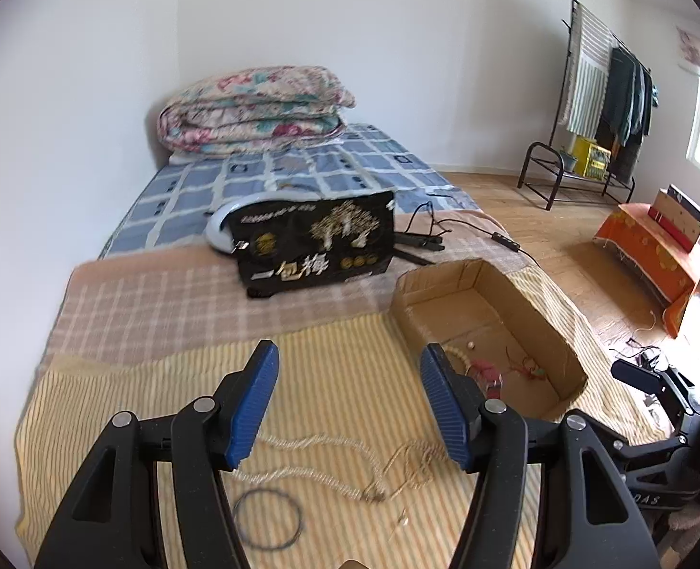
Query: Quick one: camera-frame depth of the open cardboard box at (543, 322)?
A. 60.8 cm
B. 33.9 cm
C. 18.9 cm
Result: B.
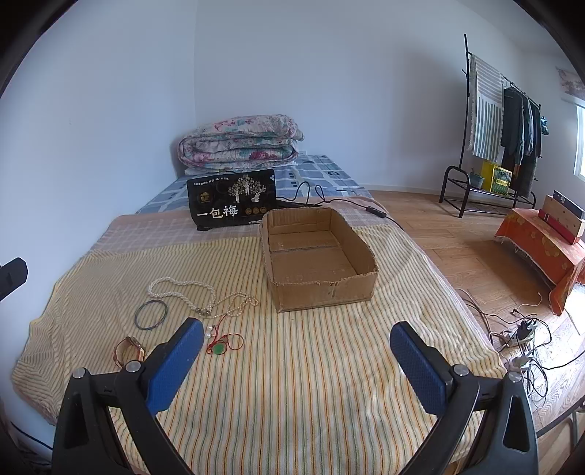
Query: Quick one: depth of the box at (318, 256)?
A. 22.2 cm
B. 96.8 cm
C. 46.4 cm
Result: C.
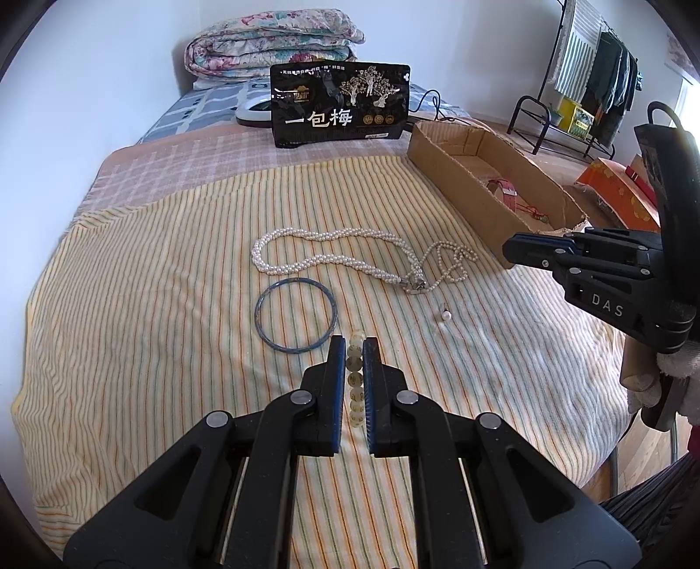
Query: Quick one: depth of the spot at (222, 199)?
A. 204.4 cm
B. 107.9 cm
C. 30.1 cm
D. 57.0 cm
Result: C.
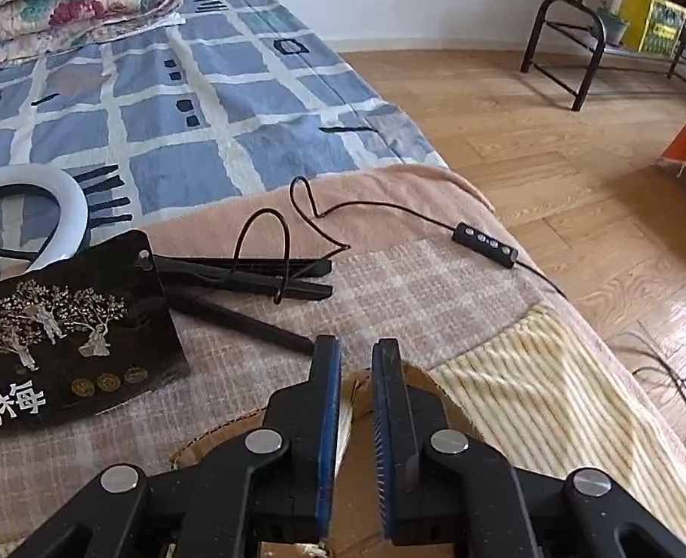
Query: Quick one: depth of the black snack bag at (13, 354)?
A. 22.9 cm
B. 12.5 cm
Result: A.
